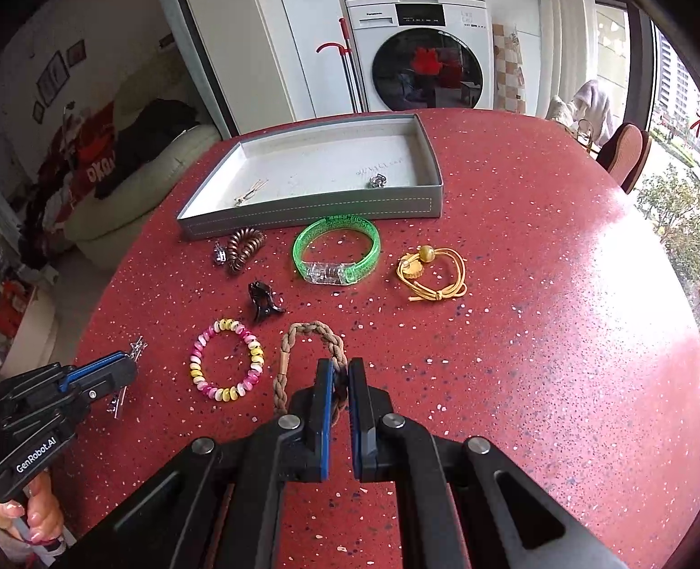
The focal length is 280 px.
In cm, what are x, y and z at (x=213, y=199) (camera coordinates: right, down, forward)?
(-18.8, -12.1, 34.3)

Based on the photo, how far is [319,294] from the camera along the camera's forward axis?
21.9cm

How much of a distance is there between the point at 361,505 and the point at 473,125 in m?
0.514

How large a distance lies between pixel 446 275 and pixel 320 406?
0.530 ft

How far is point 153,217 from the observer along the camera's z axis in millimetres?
388

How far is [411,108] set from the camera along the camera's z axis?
1.090 metres

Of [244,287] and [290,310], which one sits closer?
[290,310]

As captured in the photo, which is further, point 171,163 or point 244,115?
point 244,115

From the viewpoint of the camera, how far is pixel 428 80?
0.960 m

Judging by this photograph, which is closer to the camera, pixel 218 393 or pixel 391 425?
pixel 391 425

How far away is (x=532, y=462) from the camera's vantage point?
0.380 ft

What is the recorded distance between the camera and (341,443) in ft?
0.485

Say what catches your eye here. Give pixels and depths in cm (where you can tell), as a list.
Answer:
- silver hair clip [137,346]
- brown coil hair tie [245,249]
- small silver charm [219,253]: 25.6 cm
- washing machine [418,56]
- green bangle [336,251]
- grey tray [309,215]: 26.3 cm

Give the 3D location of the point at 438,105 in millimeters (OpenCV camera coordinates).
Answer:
(415, -828, 1050)

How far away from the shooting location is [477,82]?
0.910 metres

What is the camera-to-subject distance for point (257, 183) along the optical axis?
34.7 cm

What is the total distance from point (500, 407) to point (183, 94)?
166.9 cm

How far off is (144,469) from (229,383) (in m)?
0.115
